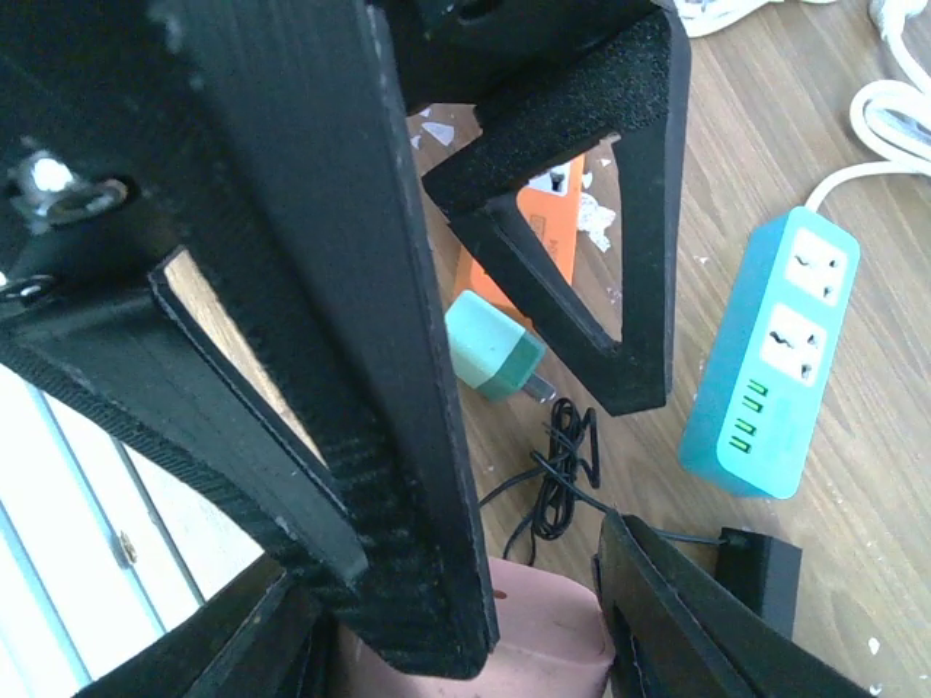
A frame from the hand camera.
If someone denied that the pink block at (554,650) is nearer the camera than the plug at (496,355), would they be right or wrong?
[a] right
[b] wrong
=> [b]
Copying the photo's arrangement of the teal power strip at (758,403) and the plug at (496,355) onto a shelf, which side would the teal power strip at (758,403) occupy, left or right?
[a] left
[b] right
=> [b]
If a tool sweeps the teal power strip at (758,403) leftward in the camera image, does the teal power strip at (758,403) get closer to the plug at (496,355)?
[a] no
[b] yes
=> [b]
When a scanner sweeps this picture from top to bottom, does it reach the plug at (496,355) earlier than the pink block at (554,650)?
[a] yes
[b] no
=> [a]
